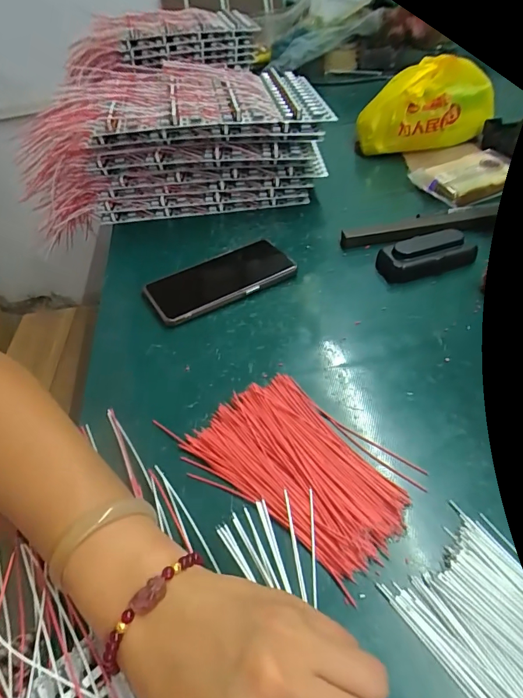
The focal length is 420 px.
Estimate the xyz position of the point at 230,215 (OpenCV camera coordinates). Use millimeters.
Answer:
(-43, -187, 587)

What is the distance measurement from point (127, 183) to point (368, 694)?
57.2cm

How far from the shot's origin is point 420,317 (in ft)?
1.370

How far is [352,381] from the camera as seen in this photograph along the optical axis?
14.54 inches

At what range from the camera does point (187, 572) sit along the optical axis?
8.58 inches

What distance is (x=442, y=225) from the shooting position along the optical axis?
1.617ft

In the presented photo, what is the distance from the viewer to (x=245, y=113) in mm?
497

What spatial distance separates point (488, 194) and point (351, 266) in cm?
23.0

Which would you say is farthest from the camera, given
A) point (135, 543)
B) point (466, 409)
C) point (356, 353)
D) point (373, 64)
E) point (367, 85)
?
point (373, 64)

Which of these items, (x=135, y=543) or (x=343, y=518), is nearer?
(x=135, y=543)

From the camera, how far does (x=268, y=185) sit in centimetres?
56.6

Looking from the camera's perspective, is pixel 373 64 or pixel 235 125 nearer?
pixel 235 125

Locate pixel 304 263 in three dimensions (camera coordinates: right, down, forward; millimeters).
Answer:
(52, -103, 501)

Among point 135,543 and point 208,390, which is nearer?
point 135,543

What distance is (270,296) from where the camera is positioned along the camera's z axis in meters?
0.460

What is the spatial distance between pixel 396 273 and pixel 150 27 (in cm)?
76.8

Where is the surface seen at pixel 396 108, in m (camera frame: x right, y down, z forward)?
(0.202, -0.359, 0.623)

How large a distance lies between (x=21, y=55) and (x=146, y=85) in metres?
0.640

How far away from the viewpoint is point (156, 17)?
2.874 feet

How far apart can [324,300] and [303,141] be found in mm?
231

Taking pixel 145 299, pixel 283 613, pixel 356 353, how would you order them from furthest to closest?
pixel 145 299 > pixel 356 353 > pixel 283 613

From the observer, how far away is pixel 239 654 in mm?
172

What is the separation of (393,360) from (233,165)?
338 millimetres
